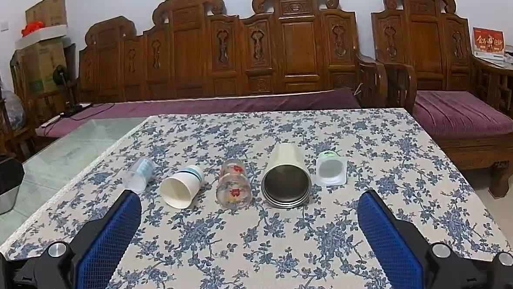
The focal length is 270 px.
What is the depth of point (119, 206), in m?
0.10
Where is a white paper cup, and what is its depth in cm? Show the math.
Position in the image: (179, 189)
Endpoints: (176, 173), (192, 201)
Size in the image = sqrt((192 - 176)^2 + (201 - 173)^2) = 32 px
True size: about 6.1 cm
Depth = focal length * true size / size in the image = 270 * 6.1 / 32 = 51.5 cm
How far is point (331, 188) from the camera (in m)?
0.51
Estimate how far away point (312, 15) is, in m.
1.48
